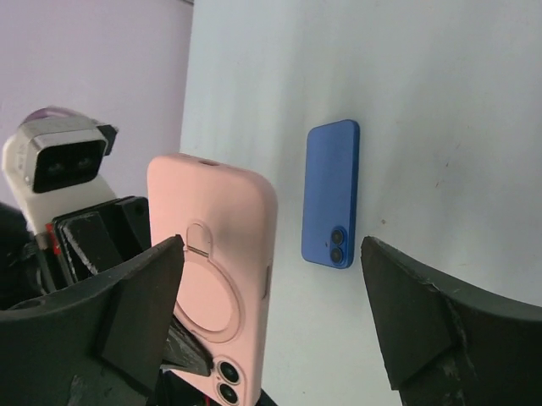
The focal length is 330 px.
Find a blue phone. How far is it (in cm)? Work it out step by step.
Position in the image: (333, 194)
Endpoints: (326, 266), (334, 122)
Apparent size = sqrt((334 - 326)^2 + (266 - 122)^2) = 144 px
True size: about 14.7 cm
Depth = focal length * true size / apparent size = 330 * 14.7 / 144 = 33.7 cm
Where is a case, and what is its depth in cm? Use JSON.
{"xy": [212, 253], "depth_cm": 16.6}
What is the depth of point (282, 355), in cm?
40.3
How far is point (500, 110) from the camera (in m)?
0.219
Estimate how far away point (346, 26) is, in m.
0.339
